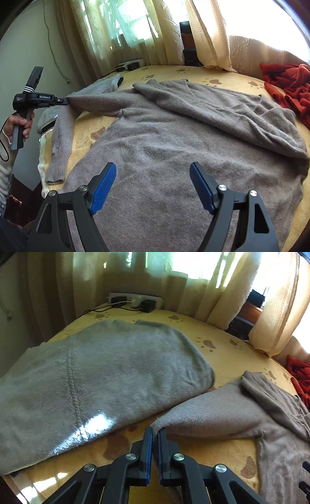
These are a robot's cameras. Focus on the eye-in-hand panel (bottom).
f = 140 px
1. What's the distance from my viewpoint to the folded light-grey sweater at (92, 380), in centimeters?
It's about 17.4 cm away.
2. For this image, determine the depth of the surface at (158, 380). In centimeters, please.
Approximately 19.8 cm.
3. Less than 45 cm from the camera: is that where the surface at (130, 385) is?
yes
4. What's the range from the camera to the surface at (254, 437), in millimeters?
Somewhere near 181 mm.
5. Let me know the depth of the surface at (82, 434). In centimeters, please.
Maybe 13.1 cm.
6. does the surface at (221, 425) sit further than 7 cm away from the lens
yes
